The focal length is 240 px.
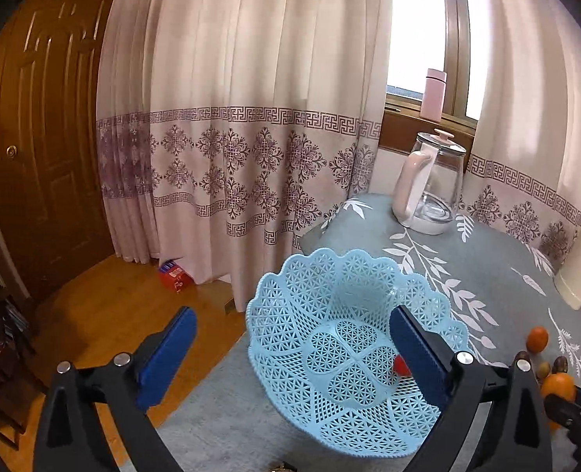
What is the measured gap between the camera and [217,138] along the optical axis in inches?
32.93

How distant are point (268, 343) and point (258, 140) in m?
0.66

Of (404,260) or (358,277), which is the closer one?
(358,277)

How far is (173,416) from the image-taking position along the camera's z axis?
0.489 feet

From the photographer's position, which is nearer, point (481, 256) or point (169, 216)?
point (481, 256)

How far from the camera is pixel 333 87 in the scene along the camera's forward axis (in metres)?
0.55

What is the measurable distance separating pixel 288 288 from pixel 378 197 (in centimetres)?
42.2

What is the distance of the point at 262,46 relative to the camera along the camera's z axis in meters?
0.55

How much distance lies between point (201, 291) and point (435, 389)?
1.24 metres

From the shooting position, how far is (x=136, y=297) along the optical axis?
1.10m

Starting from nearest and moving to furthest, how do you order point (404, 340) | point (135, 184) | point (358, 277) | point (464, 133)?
point (404, 340) → point (358, 277) → point (464, 133) → point (135, 184)

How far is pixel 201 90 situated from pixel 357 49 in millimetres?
561

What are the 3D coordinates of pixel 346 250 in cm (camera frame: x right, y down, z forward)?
(8.3, 2.1, 34.9)

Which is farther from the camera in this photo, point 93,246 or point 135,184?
point 93,246

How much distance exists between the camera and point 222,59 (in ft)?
2.21

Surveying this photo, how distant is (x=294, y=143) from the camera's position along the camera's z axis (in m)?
0.69

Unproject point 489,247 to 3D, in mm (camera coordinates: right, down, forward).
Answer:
(445, 22, 400)

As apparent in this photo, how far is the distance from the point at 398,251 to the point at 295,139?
476mm

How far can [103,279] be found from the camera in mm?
1163

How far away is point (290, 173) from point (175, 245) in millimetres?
785

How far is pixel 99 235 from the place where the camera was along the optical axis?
124.2 centimetres

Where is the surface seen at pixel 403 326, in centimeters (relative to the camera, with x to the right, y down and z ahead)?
(5.1, 4.1, 9.4)

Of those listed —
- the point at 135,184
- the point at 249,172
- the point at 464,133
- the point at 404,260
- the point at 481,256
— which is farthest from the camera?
the point at 135,184
